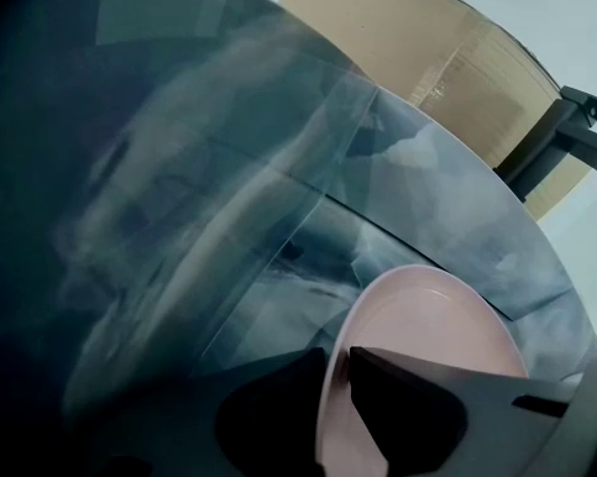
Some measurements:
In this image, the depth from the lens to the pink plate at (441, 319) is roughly 127 millimetres.
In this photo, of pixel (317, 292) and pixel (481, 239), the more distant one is pixel (481, 239).
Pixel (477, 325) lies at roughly 120 millimetres from the camera.
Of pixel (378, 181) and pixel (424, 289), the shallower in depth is pixel (424, 289).
